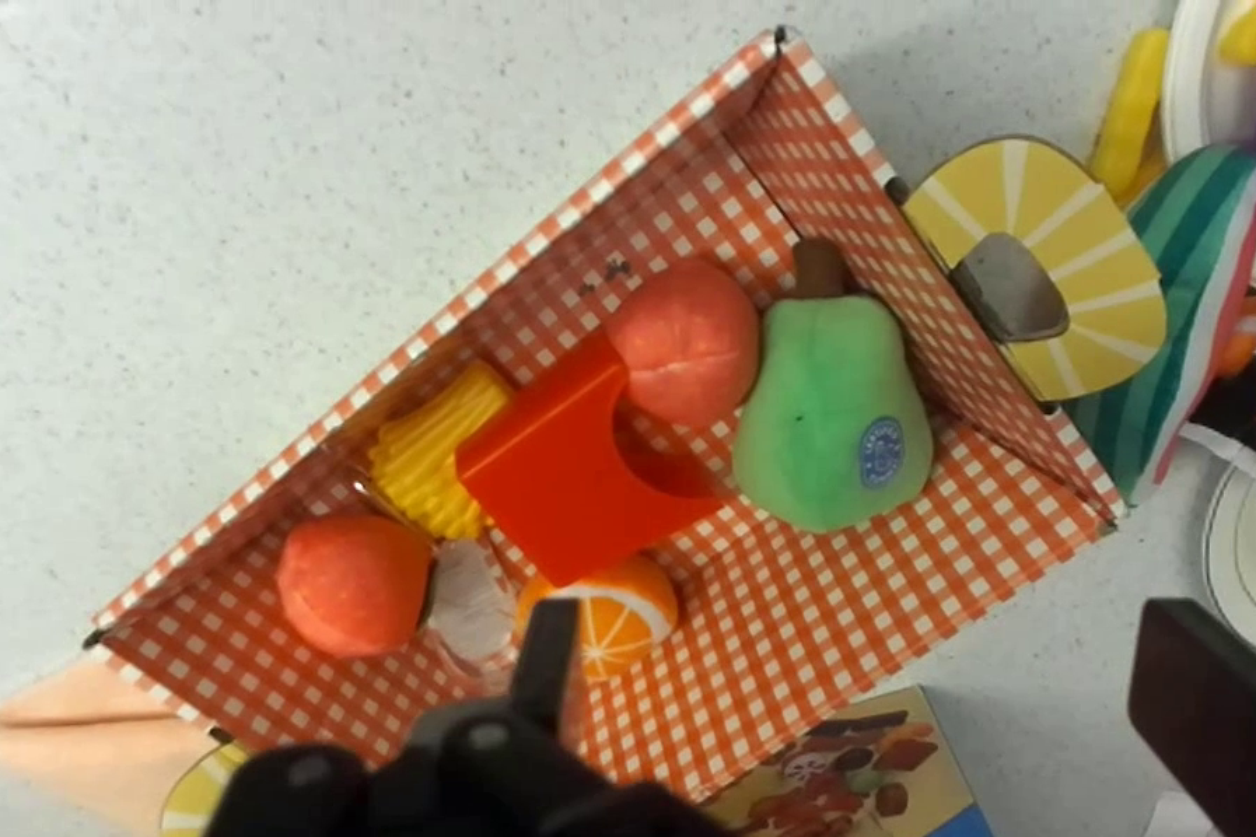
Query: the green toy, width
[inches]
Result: 2.2
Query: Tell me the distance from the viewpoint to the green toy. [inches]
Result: 12.8
